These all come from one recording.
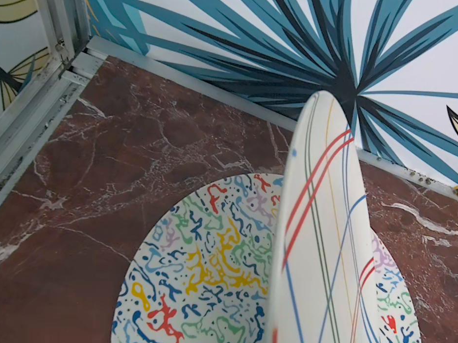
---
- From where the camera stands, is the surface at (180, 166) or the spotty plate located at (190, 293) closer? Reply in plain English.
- The spotty plate located at (190, 293).
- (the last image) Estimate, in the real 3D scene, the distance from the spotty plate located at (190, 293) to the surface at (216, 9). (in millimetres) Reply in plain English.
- Close to 248mm.
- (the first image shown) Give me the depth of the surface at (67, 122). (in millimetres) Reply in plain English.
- Depth: 318mm.
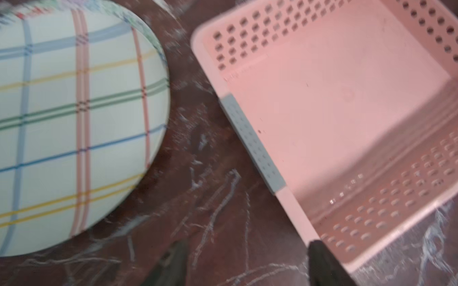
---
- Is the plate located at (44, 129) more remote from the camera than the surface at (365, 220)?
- yes
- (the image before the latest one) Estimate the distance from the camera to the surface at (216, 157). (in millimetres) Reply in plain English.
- Roughly 334mm.
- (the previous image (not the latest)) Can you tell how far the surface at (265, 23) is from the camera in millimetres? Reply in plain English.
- Depth: 325mm.
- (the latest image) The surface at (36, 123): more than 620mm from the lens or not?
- no
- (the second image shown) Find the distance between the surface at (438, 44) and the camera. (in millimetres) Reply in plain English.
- Roughly 259mm from the viewpoint.
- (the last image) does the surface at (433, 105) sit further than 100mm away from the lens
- yes
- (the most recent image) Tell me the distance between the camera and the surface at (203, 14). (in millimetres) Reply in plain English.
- About 302mm from the camera.
